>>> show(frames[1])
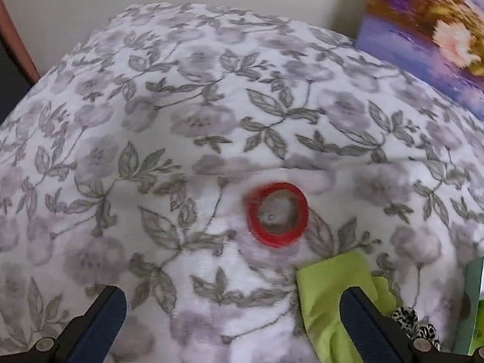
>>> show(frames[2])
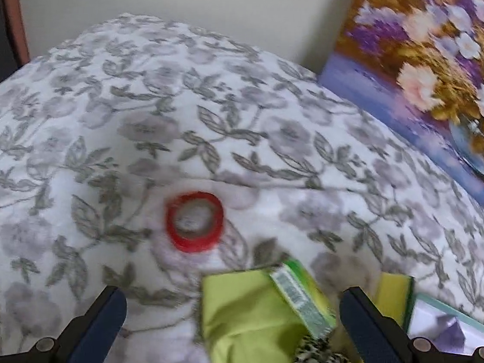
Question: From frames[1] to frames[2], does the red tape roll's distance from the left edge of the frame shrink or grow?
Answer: shrink

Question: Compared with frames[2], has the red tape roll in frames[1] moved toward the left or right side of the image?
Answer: right

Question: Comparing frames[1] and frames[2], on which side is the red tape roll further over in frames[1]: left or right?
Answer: right

